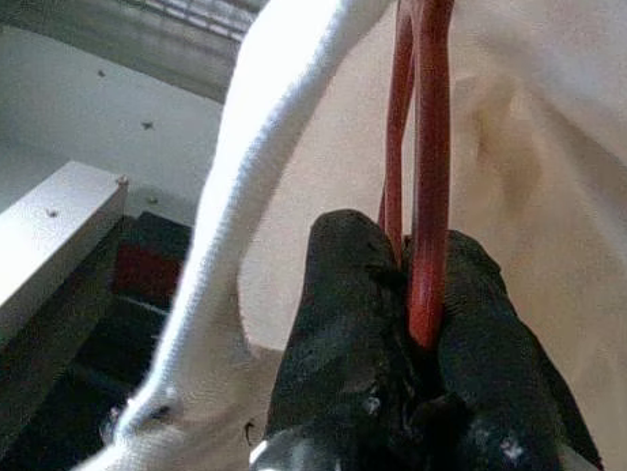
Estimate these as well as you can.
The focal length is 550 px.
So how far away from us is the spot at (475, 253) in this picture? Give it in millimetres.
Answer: 78mm.
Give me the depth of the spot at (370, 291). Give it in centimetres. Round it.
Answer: 7cm.
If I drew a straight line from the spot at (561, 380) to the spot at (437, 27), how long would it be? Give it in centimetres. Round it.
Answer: 5cm.
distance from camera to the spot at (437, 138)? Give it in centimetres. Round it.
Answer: 6cm.
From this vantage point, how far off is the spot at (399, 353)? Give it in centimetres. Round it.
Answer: 6cm.
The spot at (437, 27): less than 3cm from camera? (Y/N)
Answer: N.
